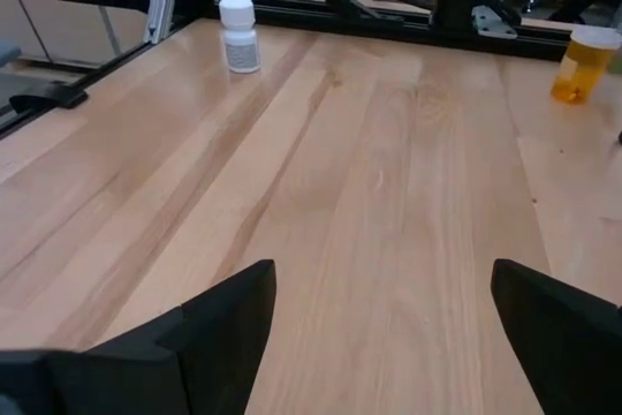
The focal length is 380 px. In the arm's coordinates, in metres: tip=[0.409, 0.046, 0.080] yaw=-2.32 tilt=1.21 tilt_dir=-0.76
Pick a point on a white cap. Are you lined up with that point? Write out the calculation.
White cap: pixel (600, 38)
Going straight down, the gripper lands at: (363, 401)
Offset right in the picture ~ 0.233 m
Offset up in the picture ~ 0.311 m
Picture right, in the arm's axes = (cos(yaw), sin(yaw)) = (cos(-2.32), sin(-2.32)) = (-0.681, -0.732)
Picture up, in the arm's axes = (-sin(yaw), cos(yaw)) = (0.732, -0.681)
Move = offset right * picture right + offset up * picture up = 0.233 * (-0.681, -0.732) + 0.311 * (0.732, -0.681) = (0.069, -0.382) m
New position = tip + move = (0.409, 0.046) + (0.069, -0.382) = (0.478, -0.336) m
Length of the move = sqrt(0.069**2 + (-0.382)**2) = 0.388 m
Lined up (within 0.02 m)? 0.388 >= 0.02, so no
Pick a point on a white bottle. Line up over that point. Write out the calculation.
White bottle: pixel (236, 36)
Going straight down, the gripper lands at: (363, 401)
Offset right in the picture ~ -0.125 m
Offset up in the picture ~ 0.331 m
Picture right, in the arm's axes = (cos(yaw), sin(yaw)) = (cos(-2.32), sin(-2.32)) = (-0.681, -0.732)
Picture up, in the arm's axes = (-sin(yaw), cos(yaw)) = (0.732, -0.681)
Move = offset right * picture right + offset up * picture up = -0.125 * (-0.681, -0.732) + 0.331 * (0.732, -0.681) = (0.327, -0.134) m
New position = tip + move = (0.409, 0.046) + (0.327, -0.134) = (0.736, -0.088) m
Length of the move = sqrt(0.327**2 + (-0.134)**2) = 0.353 m
Already lined up (within 0.02 m)? 0.353 >= 0.02, so no
